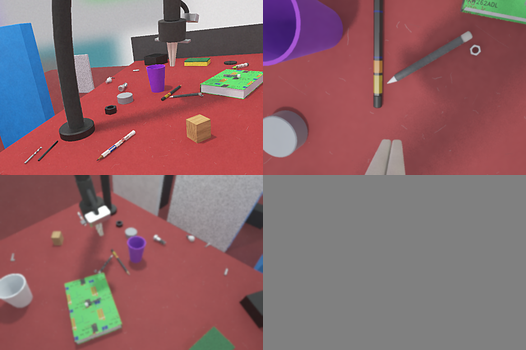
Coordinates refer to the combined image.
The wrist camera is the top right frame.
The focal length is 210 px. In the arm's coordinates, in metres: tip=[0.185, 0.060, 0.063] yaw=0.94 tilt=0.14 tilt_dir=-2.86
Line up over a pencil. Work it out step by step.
Pencil: pixel (378, 53)
Where the gripper would land: (412, 98)
Gap right in the image ~ -0.037 m
Gap up in the image ~ 0.050 m
Image right, in the arm's axes = (cos(yaw), sin(yaw)) = (cos(0.94), sin(0.94)) = (0.590, 0.808)
Image up, in the arm's axes = (-sin(yaw), cos(yaw)) = (-0.808, 0.590)
Move = gap right * image right + gap up * image up = -0.037 * (0.590, 0.808) + 0.050 * (-0.808, 0.590) = (-0.062, 0.000) m
Target = tip + move = (0.185, 0.060) + (-0.062, 0.000) = (0.123, 0.060) m
Length of the move = sqrt((-0.062)**2 + 0.000**2) = 0.062 m
Already lined up (within 0.02 m)? 0.062 >= 0.02, so no
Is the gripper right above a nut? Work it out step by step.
Nut: pixel (478, 49)
Where the gripper would land: (412, 98)
Gap right in the image ~ 0.068 m
Gap up in the image ~ 0.057 m
Image right, in the arm's axes = (cos(yaw), sin(yaw)) = (cos(0.94), sin(0.94)) = (0.590, 0.808)
Image up, in the arm's axes = (-sin(yaw), cos(yaw)) = (-0.808, 0.590)
Move = gap right * image right + gap up * image up = 0.068 * (0.590, 0.808) + 0.057 * (-0.808, 0.590) = (-0.006, 0.089) m
Target = tip + move = (0.185, 0.060) + (-0.006, 0.089) = (0.179, 0.149) m
Length of the move = sqrt((-0.006)**2 + 0.089**2) = 0.089 m
Lined up (within 0.02 m)? 0.089 >= 0.02, so no
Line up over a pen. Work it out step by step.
Pen: pixel (431, 57)
Where the gripper would land: (412, 98)
Gap right in the image ~ 0.020 m
Gap up in the image ~ 0.048 m
Image right, in the arm's axes = (cos(yaw), sin(yaw)) = (cos(0.94), sin(0.94)) = (0.590, 0.808)
Image up, in the arm's axes = (-sin(yaw), cos(yaw)) = (-0.808, 0.590)
Move = gap right * image right + gap up * image up = 0.020 * (0.590, 0.808) + 0.048 * (-0.808, 0.590) = (-0.027, 0.044) m
Target = tip + move = (0.185, 0.060) + (-0.027, 0.044) = (0.158, 0.104) m
Length of the move = sqrt((-0.027)**2 + 0.044**2) = 0.052 m
Already lined up (within 0.02 m)? 0.052 >= 0.02, so no
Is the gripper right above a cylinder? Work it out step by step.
Cylinder: pixel (281, 133)
Where the gripper would land: (412, 98)
Gap right in the image ~ -0.148 m
Gap up in the image ~ -0.045 m
Image right, in the arm's axes = (cos(yaw), sin(yaw)) = (cos(0.94), sin(0.94)) = (0.590, 0.808)
Image up, in the arm's axes = (-sin(yaw), cos(yaw)) = (-0.808, 0.590)
Move = gap right * image right + gap up * image up = -0.148 * (0.590, 0.808) + (-0.045) * (-0.808, 0.590) = (-0.051, -0.146) m
Target = tip + move = (0.185, 0.060) + (-0.051, -0.146) = (0.134, -0.086) m
Length of the move = sqrt((-0.051)**2 + (-0.146)**2) = 0.155 m
Lined up (within 0.02 m)? 0.155 >= 0.02, so no
